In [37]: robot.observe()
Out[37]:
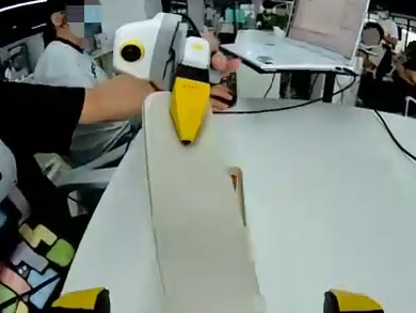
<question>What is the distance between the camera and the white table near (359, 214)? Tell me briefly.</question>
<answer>23.7 centimetres or so.</answer>
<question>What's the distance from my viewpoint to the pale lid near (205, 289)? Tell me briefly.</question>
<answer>10.4 centimetres.</answer>
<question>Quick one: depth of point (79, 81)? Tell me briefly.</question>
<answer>The depth is 57.2 centimetres.</answer>
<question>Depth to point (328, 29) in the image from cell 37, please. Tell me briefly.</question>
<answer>It's about 48.0 centimetres away.</answer>
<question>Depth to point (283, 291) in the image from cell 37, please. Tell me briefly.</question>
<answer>17.5 centimetres, roughly.</answer>
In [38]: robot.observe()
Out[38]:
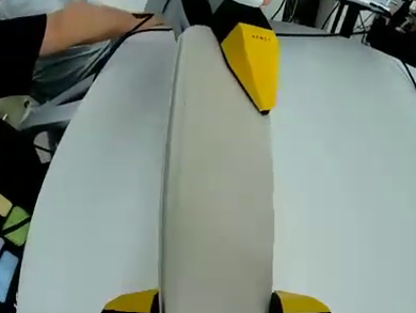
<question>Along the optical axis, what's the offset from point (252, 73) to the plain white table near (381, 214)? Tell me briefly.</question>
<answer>by 5.4 centimetres</answer>
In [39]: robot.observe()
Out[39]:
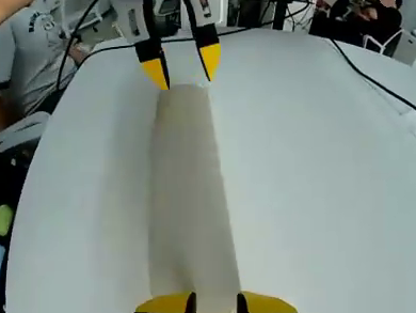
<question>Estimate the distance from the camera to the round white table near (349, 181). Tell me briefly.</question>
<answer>The depth is 19.8 centimetres.</answer>
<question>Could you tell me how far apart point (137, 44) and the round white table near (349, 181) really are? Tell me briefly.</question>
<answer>It's about 24.9 centimetres.</answer>
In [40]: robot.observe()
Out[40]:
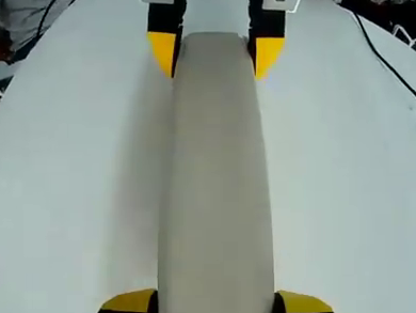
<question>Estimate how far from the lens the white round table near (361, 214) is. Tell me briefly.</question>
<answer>Somewhere near 15.9 centimetres.</answer>
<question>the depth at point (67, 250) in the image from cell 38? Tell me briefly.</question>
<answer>Approximately 15.0 centimetres.</answer>
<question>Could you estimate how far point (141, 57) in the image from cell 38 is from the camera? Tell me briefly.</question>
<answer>Estimated at 31.0 centimetres.</answer>
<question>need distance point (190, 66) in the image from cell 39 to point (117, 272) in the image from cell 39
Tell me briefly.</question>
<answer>Straight line: 30.6 centimetres.</answer>
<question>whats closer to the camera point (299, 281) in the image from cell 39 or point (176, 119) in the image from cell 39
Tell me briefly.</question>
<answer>That's point (299, 281) in the image from cell 39.</answer>
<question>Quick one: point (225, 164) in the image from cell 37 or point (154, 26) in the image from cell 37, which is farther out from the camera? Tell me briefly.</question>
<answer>Point (154, 26) in the image from cell 37 sits farther back.</answer>
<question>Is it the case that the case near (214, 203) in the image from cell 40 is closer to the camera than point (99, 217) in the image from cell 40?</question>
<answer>Yes.</answer>
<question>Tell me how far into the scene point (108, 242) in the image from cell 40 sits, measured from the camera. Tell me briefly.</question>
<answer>13.4 centimetres or so.</answer>
